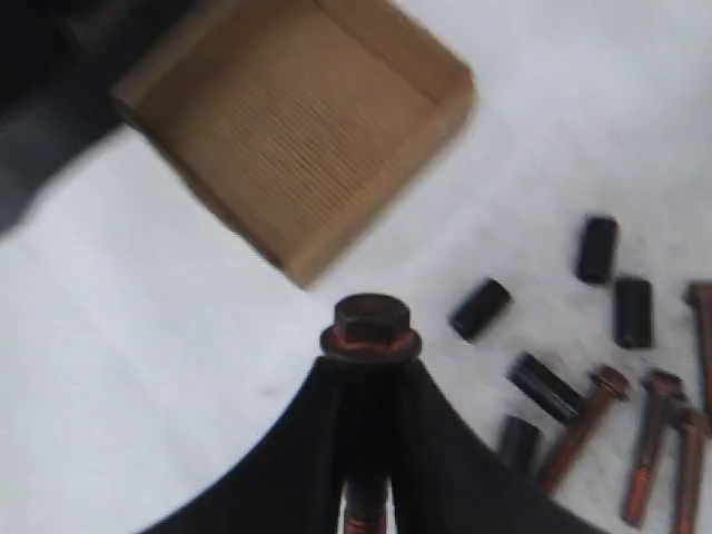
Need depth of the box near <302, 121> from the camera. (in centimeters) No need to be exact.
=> 31
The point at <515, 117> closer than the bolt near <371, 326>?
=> No
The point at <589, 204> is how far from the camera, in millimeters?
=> 281
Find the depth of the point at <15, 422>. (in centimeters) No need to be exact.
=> 28
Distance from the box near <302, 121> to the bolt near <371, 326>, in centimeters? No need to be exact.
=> 22
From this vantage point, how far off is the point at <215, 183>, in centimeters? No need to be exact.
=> 30
